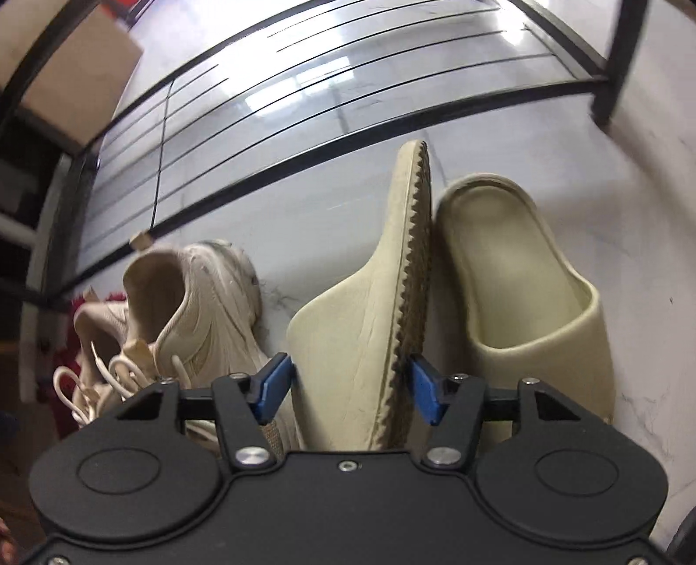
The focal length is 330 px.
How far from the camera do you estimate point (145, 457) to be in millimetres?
48

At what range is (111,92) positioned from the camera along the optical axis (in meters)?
0.528

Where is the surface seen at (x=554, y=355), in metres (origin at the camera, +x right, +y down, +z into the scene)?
(0.120, 0.042, 0.159)

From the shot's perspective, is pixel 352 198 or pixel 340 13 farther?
pixel 340 13

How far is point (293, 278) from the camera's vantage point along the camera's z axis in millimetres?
282

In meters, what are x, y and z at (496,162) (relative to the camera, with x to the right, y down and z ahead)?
(0.133, -0.108, 0.257)

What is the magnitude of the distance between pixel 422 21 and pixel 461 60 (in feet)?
0.362

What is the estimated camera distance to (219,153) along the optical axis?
353mm

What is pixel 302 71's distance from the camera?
0.356 m

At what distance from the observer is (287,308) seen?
0.906ft

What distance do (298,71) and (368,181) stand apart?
0.215 metres

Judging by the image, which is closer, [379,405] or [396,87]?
[379,405]

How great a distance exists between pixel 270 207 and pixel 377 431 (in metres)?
0.255

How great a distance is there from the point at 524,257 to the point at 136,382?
29.8 centimetres

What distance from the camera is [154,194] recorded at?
37.3 centimetres

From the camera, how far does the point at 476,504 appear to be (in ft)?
0.138
